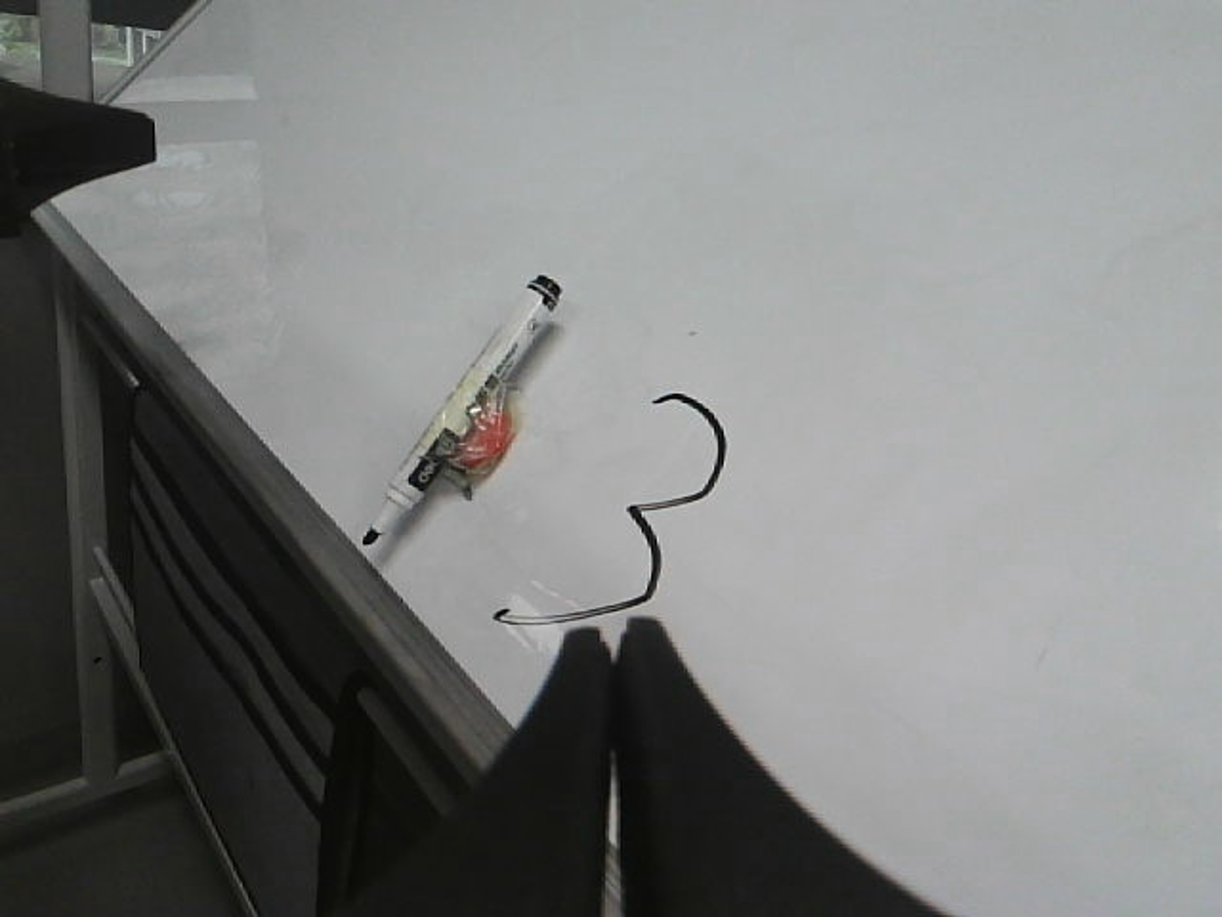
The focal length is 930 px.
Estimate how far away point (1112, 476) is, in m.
0.291
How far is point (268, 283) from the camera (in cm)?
56.7
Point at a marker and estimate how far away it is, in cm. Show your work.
Position in the image: (510, 342)
Opposite edges: (366, 545), (553, 280)
Span in pixels = √((553 − 366)² + (545 − 280)²) = 324 px
Real span ≈ 14.1 cm
Distance = focal length × real span ÷ span in pixels = 930 × 14.1 ÷ 324 = 40.5 cm
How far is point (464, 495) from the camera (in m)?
0.408
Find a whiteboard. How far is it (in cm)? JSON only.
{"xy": [905, 234], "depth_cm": 37.0}
